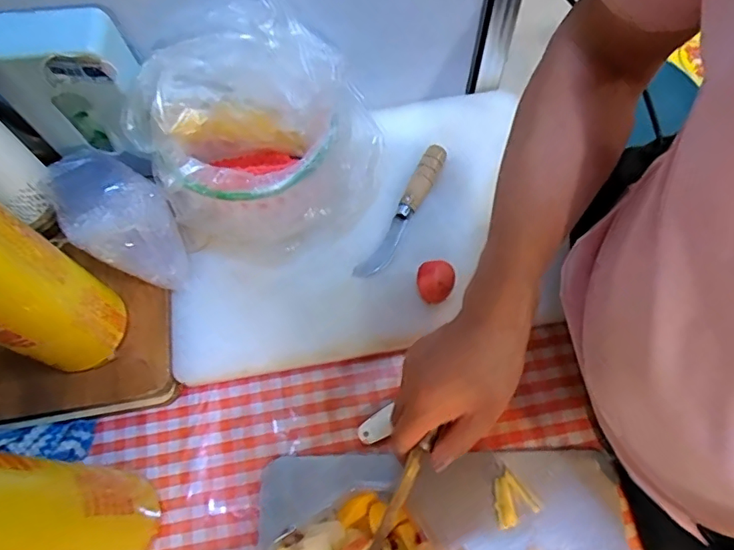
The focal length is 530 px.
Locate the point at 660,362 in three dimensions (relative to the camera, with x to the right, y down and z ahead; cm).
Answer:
(17.6, 5.3, 32.0)

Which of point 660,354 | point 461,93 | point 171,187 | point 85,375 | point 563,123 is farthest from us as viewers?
point 461,93

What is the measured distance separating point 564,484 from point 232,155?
0.475 m

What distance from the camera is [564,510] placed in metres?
0.510

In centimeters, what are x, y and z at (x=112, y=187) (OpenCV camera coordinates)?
(-25.5, -8.8, 53.0)

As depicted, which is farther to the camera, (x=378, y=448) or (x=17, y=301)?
(x=378, y=448)

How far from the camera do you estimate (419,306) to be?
57.7cm

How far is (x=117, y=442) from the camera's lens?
551 millimetres

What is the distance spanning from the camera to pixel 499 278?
40.5 centimetres

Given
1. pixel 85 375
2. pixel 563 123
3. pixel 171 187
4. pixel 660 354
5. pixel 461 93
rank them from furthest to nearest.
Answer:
1. pixel 461 93
2. pixel 85 375
3. pixel 171 187
4. pixel 563 123
5. pixel 660 354

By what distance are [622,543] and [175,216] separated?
0.534 meters

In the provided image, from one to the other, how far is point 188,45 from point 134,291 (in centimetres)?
26.1

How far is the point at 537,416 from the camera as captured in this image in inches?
21.41

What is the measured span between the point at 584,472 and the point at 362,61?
484 millimetres

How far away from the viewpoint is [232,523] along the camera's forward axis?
518 millimetres

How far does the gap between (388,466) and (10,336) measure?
0.350 metres

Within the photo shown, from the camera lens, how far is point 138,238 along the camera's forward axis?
0.530 meters

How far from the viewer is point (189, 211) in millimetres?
521

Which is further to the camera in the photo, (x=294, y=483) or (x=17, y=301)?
(x=294, y=483)

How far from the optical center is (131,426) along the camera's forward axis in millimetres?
557

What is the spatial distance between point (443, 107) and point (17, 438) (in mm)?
598

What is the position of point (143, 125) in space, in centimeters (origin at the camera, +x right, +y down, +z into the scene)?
(-20.2, -13.5, 47.6)

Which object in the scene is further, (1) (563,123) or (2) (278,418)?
(2) (278,418)
